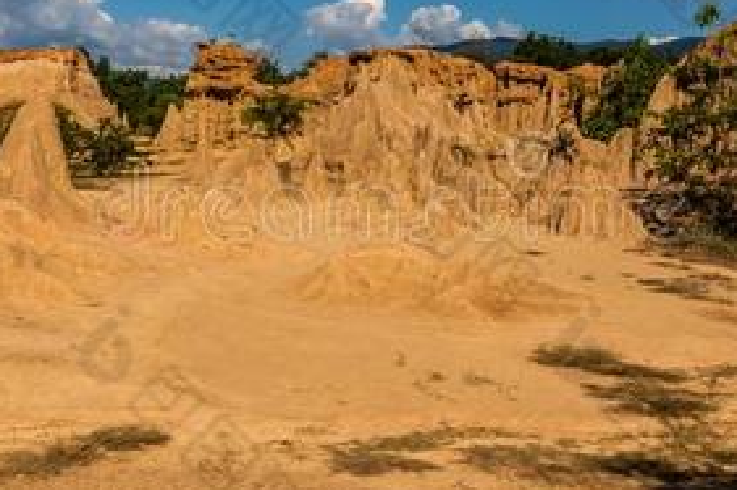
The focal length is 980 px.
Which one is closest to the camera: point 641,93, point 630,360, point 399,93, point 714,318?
point 630,360

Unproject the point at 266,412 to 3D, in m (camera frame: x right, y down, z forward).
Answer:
(-1.34, 2.20, 13.30)

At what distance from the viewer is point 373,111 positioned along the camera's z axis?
4170 centimetres

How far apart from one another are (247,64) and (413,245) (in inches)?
1663

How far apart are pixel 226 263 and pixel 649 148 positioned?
17.4 metres

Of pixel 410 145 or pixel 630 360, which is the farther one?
pixel 410 145

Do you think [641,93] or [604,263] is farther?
[641,93]

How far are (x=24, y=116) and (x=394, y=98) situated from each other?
20348mm

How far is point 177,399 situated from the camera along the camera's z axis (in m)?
13.8

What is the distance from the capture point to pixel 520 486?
10.4 meters

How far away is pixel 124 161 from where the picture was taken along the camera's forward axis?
171ft

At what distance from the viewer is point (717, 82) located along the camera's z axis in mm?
33702

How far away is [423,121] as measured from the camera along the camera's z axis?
4238cm

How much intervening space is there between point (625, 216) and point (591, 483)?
22.7 metres

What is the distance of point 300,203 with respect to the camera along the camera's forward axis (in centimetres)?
3457

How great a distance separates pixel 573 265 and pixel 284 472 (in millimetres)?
16719

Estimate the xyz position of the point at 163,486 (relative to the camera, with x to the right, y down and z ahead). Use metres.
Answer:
(-2.10, 2.47, 10.48)

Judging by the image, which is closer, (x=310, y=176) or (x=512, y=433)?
(x=512, y=433)

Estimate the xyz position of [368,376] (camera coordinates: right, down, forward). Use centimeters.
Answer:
(2, 196, 1506)

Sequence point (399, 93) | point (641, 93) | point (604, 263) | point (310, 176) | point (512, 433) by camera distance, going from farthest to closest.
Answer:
point (641, 93) > point (399, 93) > point (310, 176) > point (604, 263) > point (512, 433)

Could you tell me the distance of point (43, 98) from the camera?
28.1m

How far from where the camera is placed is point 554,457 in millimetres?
11453

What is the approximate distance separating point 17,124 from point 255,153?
13231 mm
